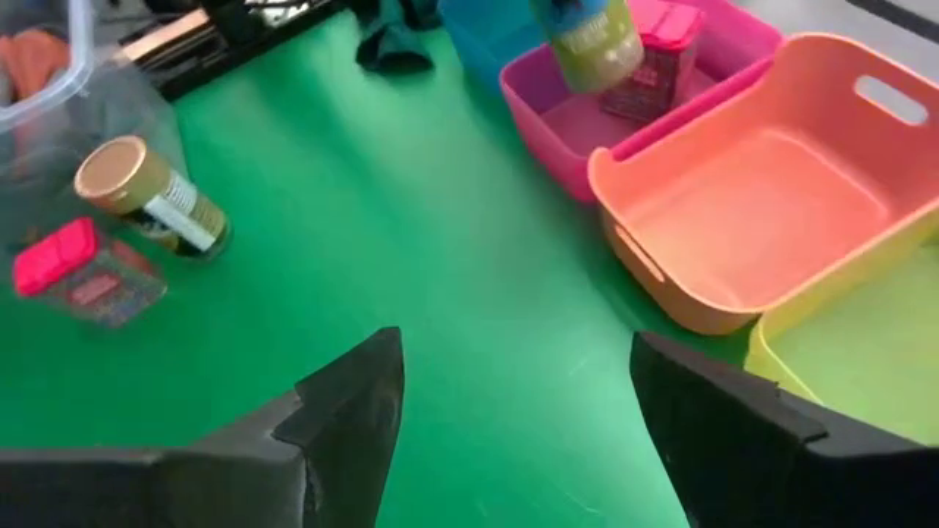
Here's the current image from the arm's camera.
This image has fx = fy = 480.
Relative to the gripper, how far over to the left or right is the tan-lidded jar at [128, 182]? 10.7 inches to the left
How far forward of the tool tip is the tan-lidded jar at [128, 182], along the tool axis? approximately 10.0 inches
